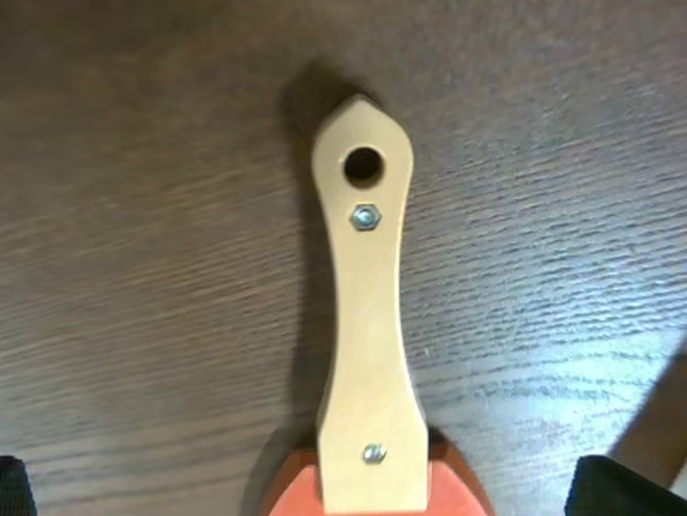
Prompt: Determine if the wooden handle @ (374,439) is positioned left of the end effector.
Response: Nope

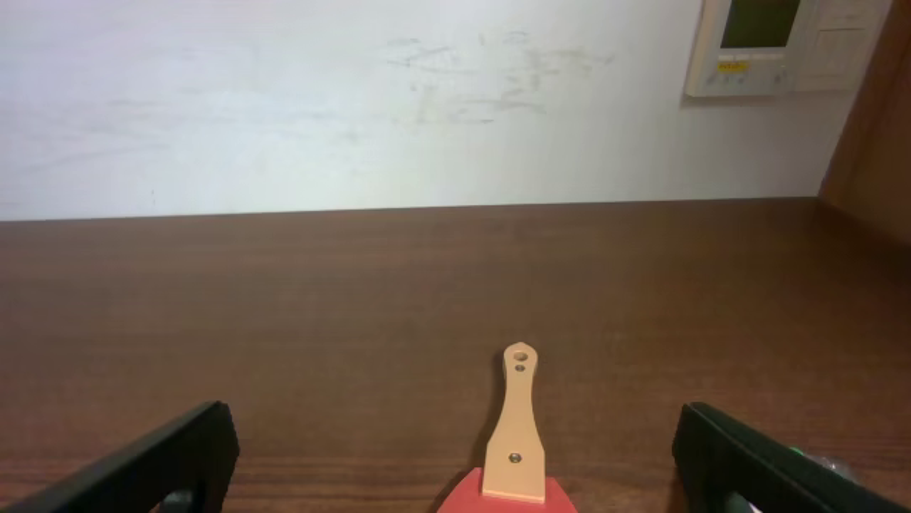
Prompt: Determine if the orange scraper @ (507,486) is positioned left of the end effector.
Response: Nope

